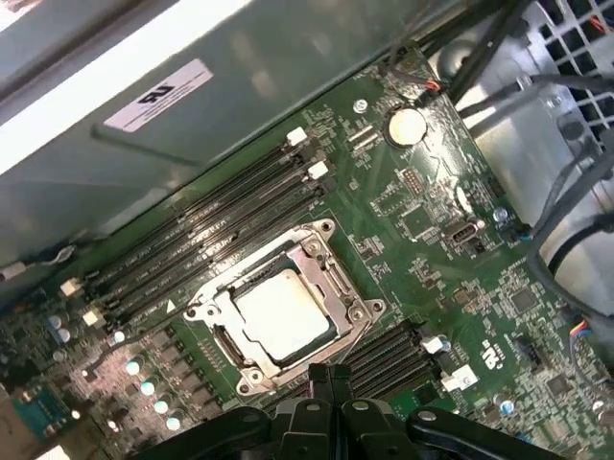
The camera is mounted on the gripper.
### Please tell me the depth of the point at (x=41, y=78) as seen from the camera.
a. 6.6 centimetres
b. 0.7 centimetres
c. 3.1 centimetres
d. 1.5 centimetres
a.

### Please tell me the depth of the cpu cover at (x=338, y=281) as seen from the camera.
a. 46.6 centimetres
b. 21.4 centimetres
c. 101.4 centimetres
b.

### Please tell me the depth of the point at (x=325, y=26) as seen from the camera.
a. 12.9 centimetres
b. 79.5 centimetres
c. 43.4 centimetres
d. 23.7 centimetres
a.

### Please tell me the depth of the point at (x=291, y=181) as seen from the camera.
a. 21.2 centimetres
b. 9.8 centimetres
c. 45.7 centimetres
a.

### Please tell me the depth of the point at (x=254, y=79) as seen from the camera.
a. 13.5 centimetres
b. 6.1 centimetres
a.

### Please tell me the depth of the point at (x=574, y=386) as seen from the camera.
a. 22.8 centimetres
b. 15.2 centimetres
a.

